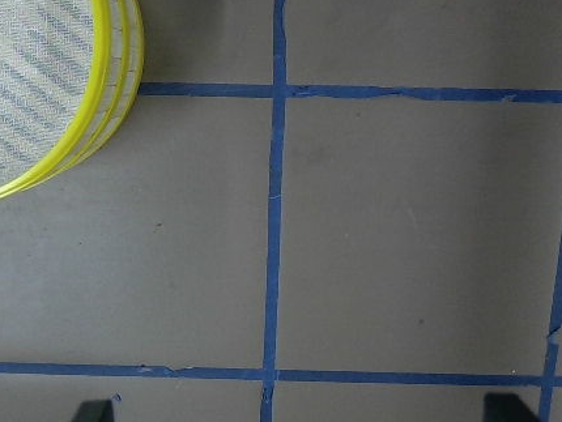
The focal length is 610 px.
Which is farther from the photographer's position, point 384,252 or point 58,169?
point 384,252

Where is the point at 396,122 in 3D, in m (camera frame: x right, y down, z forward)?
(0.090, -0.070, 0.480)

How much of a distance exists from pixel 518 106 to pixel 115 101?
1.003 feet

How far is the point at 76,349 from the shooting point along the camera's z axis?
51.1cm

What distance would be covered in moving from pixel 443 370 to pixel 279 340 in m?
0.14

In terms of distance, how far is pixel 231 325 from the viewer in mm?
511

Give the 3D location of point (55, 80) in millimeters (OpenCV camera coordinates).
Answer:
(-144, -83, 379)

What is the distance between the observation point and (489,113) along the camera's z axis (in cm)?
48.1

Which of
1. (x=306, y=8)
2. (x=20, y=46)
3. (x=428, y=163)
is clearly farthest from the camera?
(x=428, y=163)

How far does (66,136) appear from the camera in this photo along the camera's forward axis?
0.35 metres

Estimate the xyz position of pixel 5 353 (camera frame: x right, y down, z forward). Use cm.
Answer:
(-23.4, 12.1, 51.0)

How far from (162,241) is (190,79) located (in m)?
0.13

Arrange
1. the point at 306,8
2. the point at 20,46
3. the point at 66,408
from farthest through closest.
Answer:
the point at 66,408, the point at 306,8, the point at 20,46

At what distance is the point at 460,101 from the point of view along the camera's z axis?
0.48m

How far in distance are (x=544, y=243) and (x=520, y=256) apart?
0.070ft

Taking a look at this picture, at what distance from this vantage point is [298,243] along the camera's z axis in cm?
49.8

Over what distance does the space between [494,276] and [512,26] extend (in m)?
0.20

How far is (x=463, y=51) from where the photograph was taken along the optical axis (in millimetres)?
470

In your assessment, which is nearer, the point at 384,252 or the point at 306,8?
the point at 306,8

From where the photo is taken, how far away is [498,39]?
1.538 feet

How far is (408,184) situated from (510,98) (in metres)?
0.10

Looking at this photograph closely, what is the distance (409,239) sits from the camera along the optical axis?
0.50 metres

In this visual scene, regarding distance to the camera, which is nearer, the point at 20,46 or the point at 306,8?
the point at 20,46
